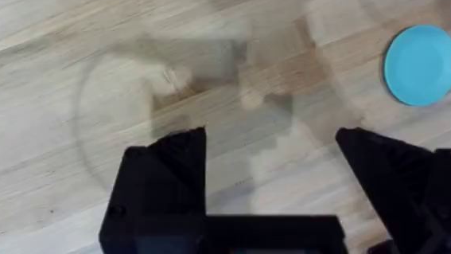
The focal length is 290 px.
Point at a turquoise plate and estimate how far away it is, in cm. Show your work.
Location: (421, 65)
Edge pixels: (419, 25), (419, 105)
Size in the image = 105 − 25 = 80 px
Real size ≈ 11.4 cm
Distance = focal length × real size ÷ size in the image = 290 × 11.4 ÷ 80 = 41.3 cm
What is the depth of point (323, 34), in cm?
39.9
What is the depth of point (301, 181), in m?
0.42
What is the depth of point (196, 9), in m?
0.38
